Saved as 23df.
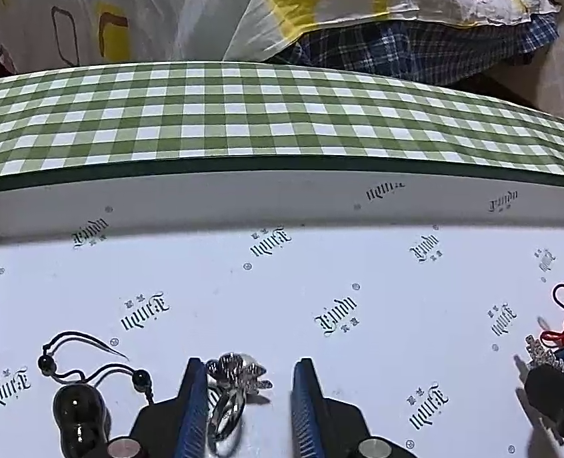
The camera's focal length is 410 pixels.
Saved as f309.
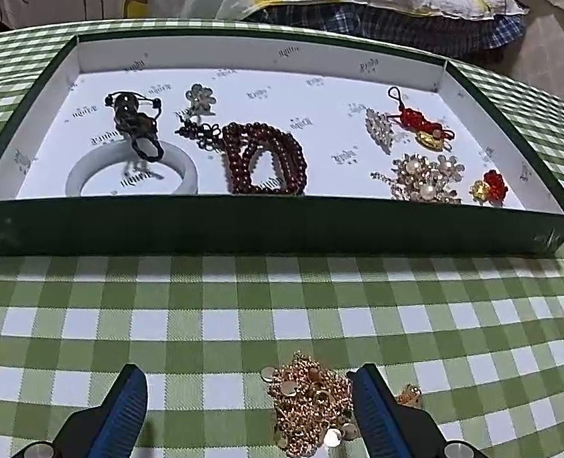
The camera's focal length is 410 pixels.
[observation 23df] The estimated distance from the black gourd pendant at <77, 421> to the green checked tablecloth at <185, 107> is 0.223 meters.
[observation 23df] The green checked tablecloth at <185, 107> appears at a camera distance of 0.273 meters.
